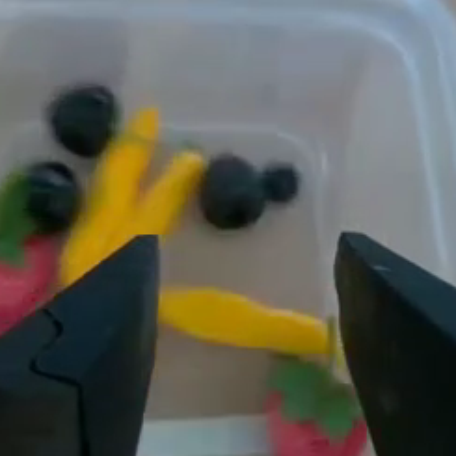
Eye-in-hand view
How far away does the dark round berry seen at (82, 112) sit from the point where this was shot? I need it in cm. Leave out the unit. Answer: 19.1
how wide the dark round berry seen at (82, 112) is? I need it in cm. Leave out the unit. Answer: 2.1
